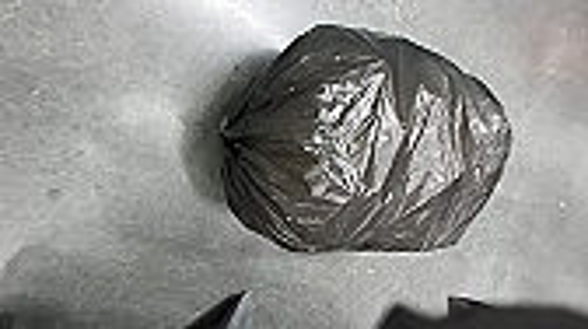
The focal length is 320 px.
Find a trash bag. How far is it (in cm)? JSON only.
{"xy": [369, 145], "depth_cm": 30.7}
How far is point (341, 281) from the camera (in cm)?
62.4
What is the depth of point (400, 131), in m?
0.32
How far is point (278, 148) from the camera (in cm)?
29.9
